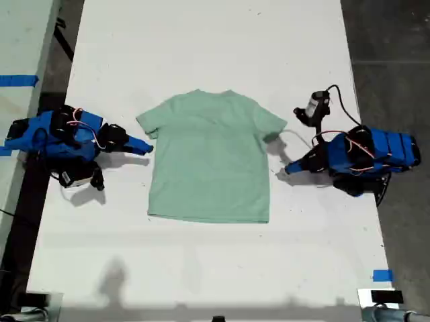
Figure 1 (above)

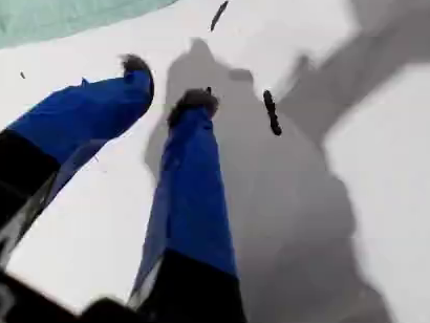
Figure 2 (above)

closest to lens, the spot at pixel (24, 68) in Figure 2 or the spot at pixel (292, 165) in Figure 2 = the spot at pixel (292, 165) in Figure 2
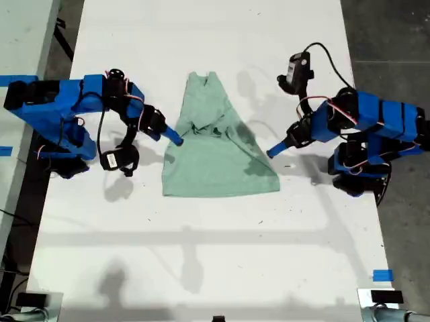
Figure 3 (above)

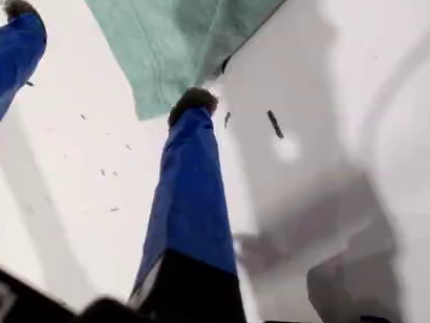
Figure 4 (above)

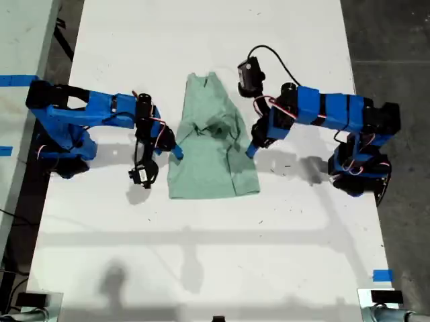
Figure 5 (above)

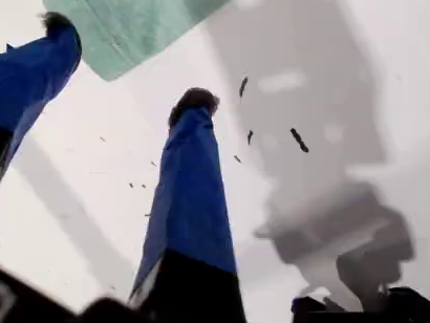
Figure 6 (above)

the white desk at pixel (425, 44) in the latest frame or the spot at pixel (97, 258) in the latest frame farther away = the spot at pixel (97, 258) in the latest frame
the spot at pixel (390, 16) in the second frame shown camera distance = 6.6 inches
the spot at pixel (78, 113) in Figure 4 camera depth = 11.9 inches
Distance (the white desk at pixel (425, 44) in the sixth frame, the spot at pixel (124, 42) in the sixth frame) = 5.4 inches
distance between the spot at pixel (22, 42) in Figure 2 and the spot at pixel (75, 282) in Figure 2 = 4.5 inches
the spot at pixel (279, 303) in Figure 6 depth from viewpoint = 13.7 inches
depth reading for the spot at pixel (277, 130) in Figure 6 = 10.4 inches
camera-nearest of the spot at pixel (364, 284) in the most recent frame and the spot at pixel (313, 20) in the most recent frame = the spot at pixel (313, 20) in the most recent frame
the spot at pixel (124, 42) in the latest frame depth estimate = 10.0 inches
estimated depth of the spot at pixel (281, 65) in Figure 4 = 9.9 inches
